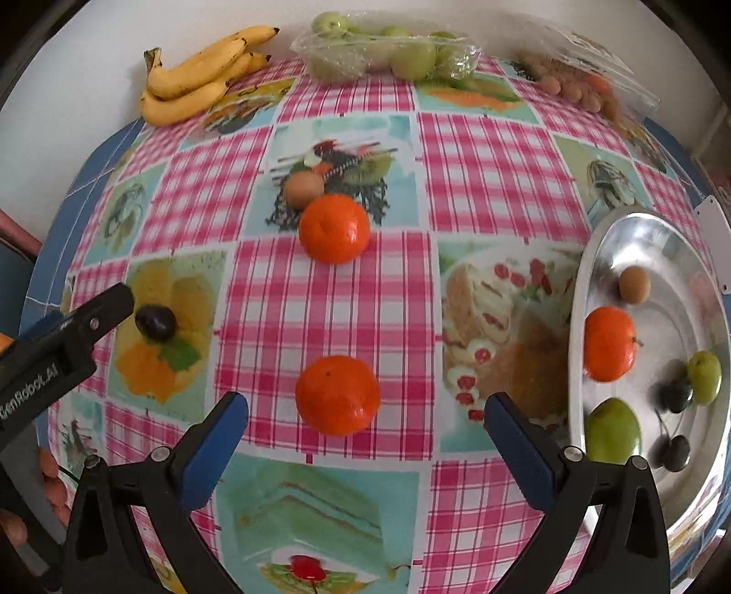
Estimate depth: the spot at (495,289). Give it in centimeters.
The spot at (495,289) sits about 14 cm away.
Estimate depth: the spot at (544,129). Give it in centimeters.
The spot at (544,129) sits about 17 cm away.
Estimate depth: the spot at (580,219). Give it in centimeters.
The spot at (580,219) sits about 15 cm away.
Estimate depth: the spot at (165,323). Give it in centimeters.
The spot at (165,323) sits about 14 cm away.
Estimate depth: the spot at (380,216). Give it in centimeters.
The spot at (380,216) sits about 16 cm away.
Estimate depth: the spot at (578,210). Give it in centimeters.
The spot at (578,210) sits about 15 cm away.
